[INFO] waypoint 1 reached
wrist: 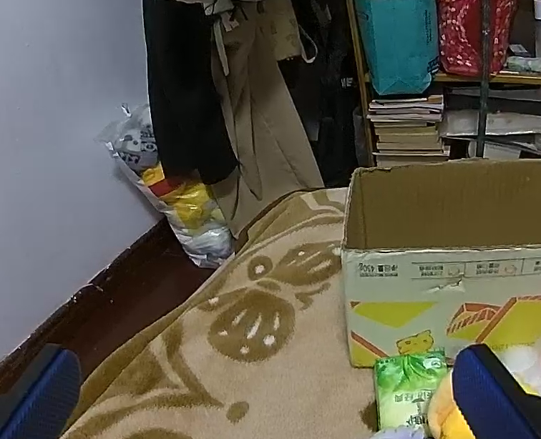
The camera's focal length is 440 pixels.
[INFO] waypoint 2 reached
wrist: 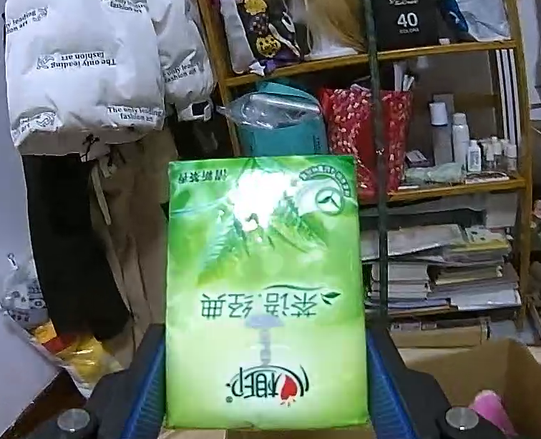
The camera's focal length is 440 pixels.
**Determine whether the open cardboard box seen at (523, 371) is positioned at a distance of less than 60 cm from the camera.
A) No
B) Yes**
B

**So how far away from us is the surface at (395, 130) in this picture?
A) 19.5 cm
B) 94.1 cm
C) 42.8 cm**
B

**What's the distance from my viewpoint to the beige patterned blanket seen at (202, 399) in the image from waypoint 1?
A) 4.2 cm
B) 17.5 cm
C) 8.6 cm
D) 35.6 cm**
D

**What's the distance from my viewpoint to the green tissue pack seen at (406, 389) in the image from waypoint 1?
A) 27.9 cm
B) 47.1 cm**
A

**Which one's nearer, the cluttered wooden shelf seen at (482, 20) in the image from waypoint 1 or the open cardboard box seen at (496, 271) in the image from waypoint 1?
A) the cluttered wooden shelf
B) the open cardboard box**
B

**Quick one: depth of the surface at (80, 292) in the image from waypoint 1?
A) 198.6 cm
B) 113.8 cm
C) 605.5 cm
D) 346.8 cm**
B

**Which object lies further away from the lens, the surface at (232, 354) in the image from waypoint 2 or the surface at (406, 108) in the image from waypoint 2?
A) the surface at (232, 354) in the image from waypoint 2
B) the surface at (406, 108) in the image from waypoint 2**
B

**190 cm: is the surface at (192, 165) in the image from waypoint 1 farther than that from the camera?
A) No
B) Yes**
A

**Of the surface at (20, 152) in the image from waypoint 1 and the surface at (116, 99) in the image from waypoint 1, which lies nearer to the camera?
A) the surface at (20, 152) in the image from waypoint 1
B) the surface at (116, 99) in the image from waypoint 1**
A

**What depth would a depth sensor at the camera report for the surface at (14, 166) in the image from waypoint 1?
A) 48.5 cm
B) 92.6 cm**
B

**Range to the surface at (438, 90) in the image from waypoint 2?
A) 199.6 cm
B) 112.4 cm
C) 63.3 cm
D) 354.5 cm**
B

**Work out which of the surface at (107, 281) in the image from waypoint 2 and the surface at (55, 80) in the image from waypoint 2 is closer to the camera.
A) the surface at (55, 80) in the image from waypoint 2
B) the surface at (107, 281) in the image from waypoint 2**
A

